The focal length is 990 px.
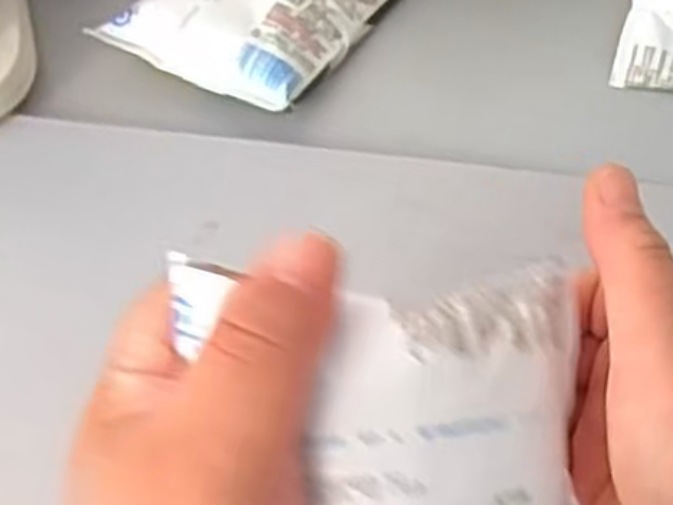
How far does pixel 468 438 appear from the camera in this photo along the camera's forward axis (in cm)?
25.6

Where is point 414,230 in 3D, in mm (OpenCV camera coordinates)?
(33, -8, 407)

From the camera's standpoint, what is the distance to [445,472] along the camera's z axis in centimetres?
25.3

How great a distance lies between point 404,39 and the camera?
0.505 m

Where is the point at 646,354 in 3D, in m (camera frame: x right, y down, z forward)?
(0.083, 0.027, 0.261)

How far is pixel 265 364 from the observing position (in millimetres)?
238

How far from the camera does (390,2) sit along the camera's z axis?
504mm

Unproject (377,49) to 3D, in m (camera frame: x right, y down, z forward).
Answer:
(0.024, -0.094, 0.499)

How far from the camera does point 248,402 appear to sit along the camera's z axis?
0.236m

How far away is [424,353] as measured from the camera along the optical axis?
25.6 cm

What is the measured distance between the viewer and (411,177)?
0.420 metres

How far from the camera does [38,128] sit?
483 millimetres
